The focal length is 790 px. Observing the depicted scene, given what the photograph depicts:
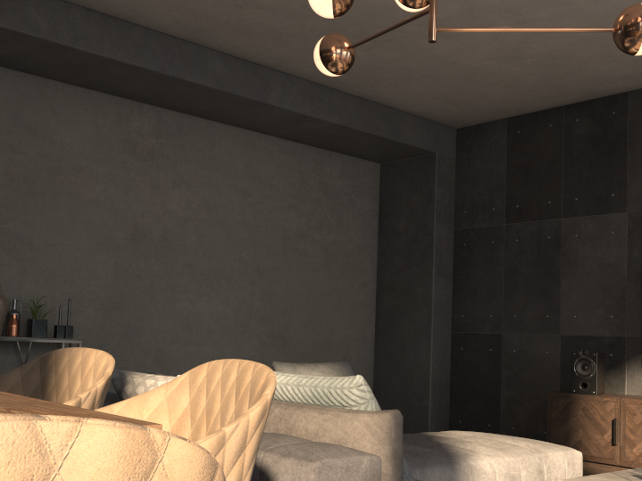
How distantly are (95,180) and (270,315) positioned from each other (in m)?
2.06

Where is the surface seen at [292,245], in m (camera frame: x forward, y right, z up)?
(7.43, -0.27, -0.05)

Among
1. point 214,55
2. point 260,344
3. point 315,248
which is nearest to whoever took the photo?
point 214,55

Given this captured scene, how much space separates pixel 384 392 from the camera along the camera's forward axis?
312 inches

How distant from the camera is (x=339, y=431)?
227 centimetres

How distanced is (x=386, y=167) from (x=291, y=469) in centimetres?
645

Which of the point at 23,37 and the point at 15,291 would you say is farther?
the point at 15,291

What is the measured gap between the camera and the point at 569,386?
6.81 m

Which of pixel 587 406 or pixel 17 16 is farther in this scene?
pixel 587 406

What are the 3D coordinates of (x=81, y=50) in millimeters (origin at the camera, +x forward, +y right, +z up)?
(5284, -1606, 1274)

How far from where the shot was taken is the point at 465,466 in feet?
12.2

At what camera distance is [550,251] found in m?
7.11

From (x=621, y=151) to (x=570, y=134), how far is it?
20.2 inches

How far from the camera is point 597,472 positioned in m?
5.83

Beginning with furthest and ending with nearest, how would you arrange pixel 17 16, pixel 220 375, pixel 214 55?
pixel 214 55
pixel 17 16
pixel 220 375

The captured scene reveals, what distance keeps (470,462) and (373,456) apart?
1.82 metres

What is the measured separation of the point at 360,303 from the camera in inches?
315

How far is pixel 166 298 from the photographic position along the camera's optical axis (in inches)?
254

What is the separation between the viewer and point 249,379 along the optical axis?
1447 millimetres

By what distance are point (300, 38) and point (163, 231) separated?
192 cm

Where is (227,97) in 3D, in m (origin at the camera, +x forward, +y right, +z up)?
(6.23, -0.74, 1.12)

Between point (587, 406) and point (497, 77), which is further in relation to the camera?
point (497, 77)

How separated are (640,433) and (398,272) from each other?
2882 millimetres
